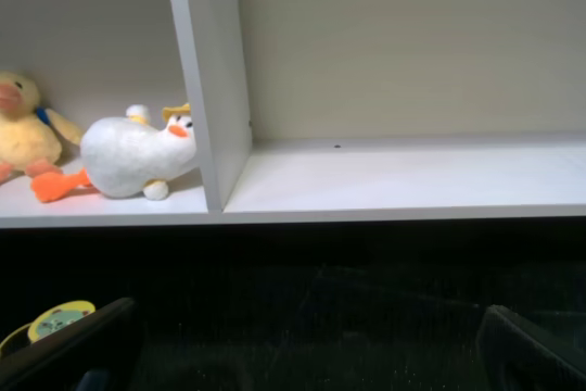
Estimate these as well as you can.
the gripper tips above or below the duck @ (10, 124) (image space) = below
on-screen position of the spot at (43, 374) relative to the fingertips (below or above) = below
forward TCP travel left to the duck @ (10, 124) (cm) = 29.4
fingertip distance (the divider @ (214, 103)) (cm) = 25.4
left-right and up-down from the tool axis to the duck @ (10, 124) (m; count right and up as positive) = [-0.330, -0.036]
